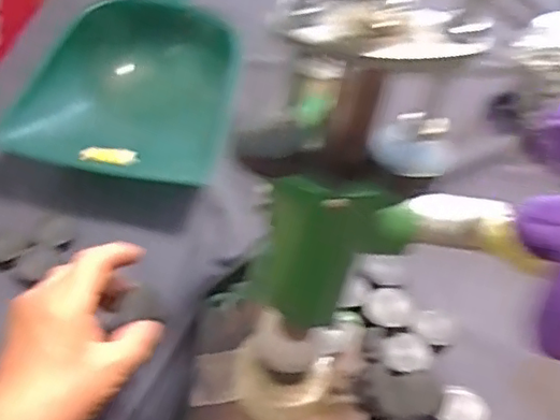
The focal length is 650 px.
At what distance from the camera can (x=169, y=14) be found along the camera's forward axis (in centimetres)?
63.8

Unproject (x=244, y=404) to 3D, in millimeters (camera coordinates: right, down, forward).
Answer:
(-23, 120, 397)

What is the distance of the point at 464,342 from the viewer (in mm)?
487

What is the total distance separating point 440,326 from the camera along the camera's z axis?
0.490m

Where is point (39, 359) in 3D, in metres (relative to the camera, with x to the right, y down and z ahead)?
(-0.137, 0.085, 0.354)

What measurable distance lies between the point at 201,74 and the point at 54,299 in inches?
13.00

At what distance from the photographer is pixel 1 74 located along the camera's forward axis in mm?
688

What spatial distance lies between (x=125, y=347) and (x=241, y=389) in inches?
3.02

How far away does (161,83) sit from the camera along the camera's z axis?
2.056ft

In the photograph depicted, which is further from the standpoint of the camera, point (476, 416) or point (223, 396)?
point (476, 416)

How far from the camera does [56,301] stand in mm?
369

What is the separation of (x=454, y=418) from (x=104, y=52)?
17.45 inches

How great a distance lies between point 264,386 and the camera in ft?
1.307

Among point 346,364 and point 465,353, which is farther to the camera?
point 465,353

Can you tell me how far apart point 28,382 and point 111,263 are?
83 mm

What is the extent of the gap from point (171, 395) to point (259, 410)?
0.067m

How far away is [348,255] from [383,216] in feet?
0.083

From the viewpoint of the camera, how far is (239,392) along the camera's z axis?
400 mm

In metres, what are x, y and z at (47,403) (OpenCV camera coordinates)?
(-0.129, 0.107, 0.347)

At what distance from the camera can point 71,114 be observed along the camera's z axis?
570 millimetres
